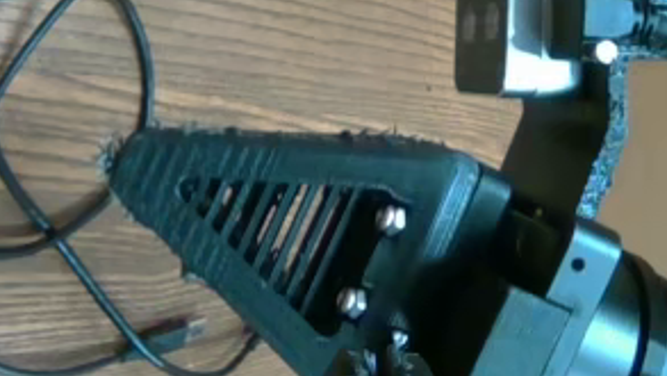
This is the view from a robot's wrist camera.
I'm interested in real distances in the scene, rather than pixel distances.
<question>What is the distance between point (344, 37) and point (649, 92), measured point to point?</question>
<answer>51.6 centimeters.</answer>
<question>Quick check: how far is point (83, 256) from point (99, 315)?</question>
<answer>3.0 centimeters.</answer>
<question>How much distance lies between point (397, 333) and point (492, 181), point to point?</question>
<answer>4.1 centimeters.</answer>
<question>depth of point (397, 333)</question>
<answer>16.9 centimeters.</answer>
<question>Depth estimate for point (99, 315), please.</question>
<answer>35.6 centimeters.</answer>
<question>When you look at this picture and think about how far things are from the camera, which would you say is nearer, point (649, 92) or point (83, 256)?</question>
<answer>Point (83, 256).</answer>
<question>Hey, which is nearer the camera, point (413, 60) or point (492, 181)?</question>
<answer>Point (492, 181).</answer>
<question>How far off is point (344, 37) from whoever took this picture?</question>
<answer>47.9 centimeters.</answer>
